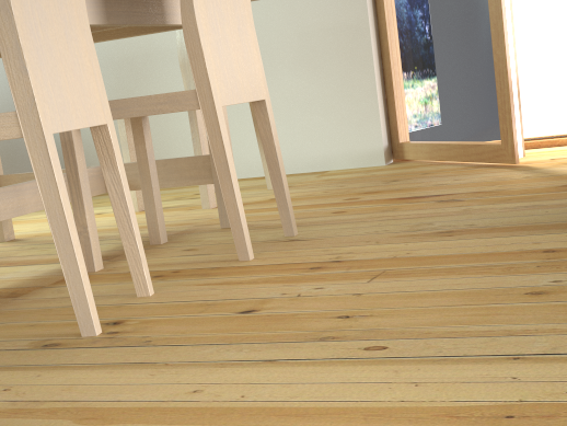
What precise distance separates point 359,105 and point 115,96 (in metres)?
1.26

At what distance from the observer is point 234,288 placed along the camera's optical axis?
2126 mm

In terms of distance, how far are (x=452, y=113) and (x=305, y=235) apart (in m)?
1.52

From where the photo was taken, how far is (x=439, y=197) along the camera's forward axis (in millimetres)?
3125

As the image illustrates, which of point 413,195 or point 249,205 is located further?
point 249,205

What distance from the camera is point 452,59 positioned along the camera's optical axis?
3944 mm

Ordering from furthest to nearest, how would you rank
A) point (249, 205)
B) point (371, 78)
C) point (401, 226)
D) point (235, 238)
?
point (371, 78), point (249, 205), point (401, 226), point (235, 238)

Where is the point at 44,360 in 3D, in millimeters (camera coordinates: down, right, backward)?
(262, -422, -1723)

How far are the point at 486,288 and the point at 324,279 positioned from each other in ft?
1.33

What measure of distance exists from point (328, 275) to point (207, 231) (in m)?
0.99

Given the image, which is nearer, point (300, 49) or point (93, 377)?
point (93, 377)

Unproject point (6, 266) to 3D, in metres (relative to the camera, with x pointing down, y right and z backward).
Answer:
(0.16, -0.81, -2.88)

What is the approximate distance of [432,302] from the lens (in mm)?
1760

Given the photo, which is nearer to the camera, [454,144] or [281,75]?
[454,144]

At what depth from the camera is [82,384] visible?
1.54 meters

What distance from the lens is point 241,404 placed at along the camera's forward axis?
1335mm

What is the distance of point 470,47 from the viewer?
3817 millimetres

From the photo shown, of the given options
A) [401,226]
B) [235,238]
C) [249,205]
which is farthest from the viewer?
[249,205]

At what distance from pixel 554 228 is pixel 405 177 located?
4.91ft

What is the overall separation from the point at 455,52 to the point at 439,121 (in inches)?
12.8

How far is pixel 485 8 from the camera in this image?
3683 millimetres

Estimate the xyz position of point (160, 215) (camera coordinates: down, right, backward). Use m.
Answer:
(0.01, -0.37, -2.92)

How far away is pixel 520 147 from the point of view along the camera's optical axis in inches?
144
